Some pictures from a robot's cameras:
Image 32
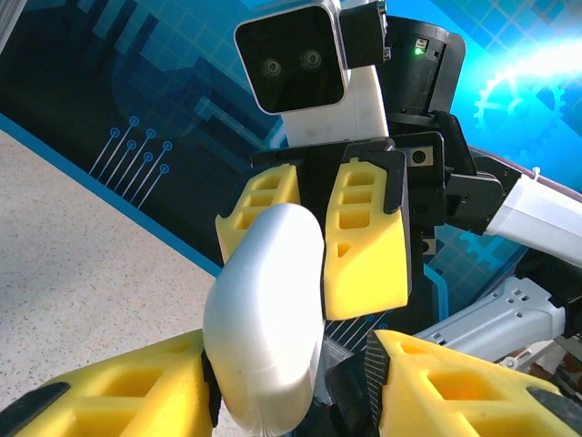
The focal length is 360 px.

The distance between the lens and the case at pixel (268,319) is 7.0 centimeters.
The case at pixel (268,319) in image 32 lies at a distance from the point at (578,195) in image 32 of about 38.9 centimeters.
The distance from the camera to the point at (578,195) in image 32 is 33.6 centimeters.
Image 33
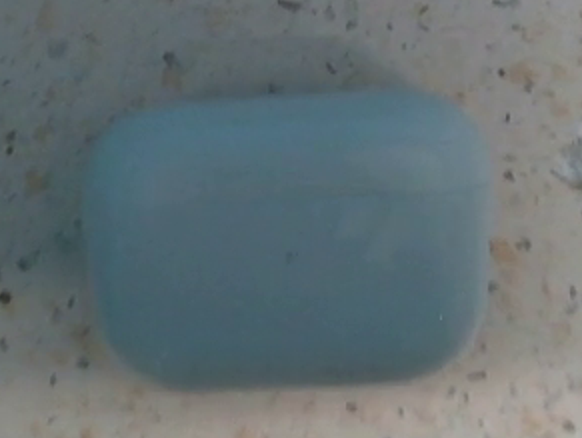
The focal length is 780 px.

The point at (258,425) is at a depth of 13.3 centimeters.
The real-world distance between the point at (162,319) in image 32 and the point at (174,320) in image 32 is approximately 1.8 centimeters.
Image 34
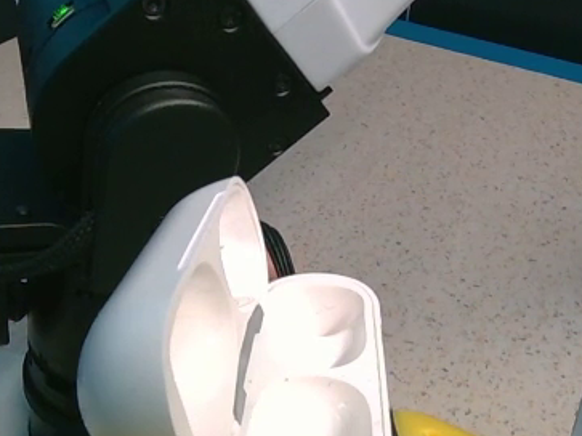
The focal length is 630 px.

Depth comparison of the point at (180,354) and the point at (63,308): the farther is the point at (63,308).
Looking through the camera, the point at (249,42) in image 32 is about 15.2 centimeters away.
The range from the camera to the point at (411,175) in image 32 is 17.0 centimeters.
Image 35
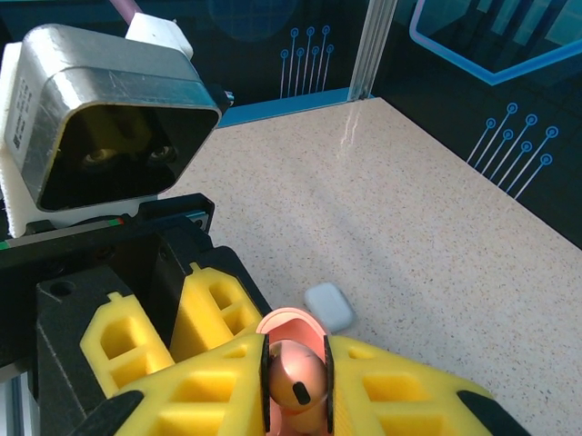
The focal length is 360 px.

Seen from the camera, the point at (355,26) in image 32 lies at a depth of 14.1 centimeters.
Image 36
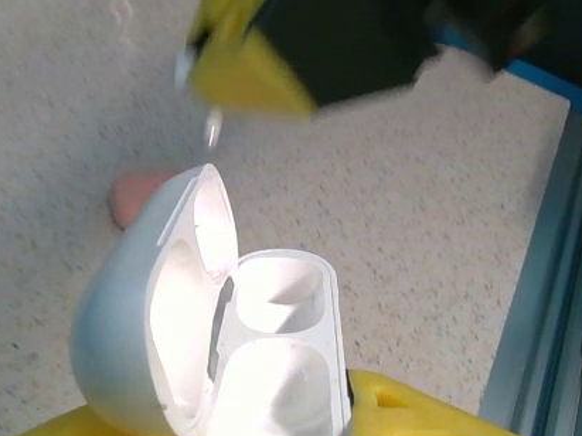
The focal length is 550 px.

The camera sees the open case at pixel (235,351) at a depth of 8.2 centimeters.
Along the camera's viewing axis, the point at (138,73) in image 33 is 12.5 centimeters out.
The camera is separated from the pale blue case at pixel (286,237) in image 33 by 11.1 centimeters.
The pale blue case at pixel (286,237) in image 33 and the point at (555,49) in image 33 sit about 5.5 centimeters from each other.
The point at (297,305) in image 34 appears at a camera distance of 10.3 centimeters.
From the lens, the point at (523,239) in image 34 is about 48.4 centimeters away.
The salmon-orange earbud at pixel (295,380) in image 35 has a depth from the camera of 8.0 centimeters.
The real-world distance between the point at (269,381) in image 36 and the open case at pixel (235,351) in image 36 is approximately 0.7 centimeters.
